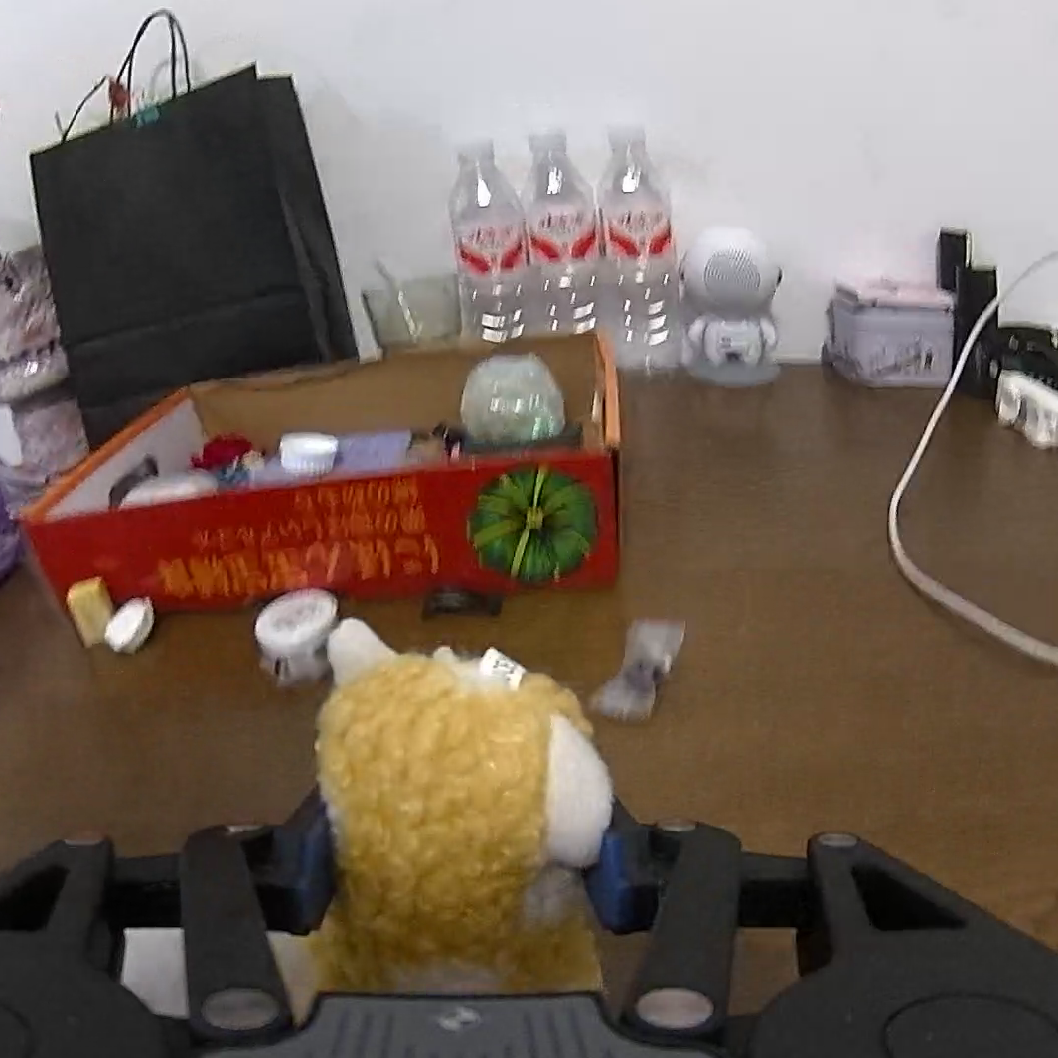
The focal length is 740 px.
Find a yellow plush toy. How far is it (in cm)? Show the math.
Pixel: (466, 787)
Endpoints: (327, 805), (610, 813)
Apparent size = √((610 - 327)² + (813 - 805)²) = 283 px
Actual size ≈ 4.3 cm
Distance from the camera = focal length · actual size / apparent size = 740 · 4.3 / 283 = 11.2 cm
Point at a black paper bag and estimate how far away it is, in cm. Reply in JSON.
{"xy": [190, 248], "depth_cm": 53.3}
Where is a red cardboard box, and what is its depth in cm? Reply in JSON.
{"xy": [499, 523], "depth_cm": 32.8}
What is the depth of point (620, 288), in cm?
56.6
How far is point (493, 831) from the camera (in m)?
0.102
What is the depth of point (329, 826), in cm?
10.8
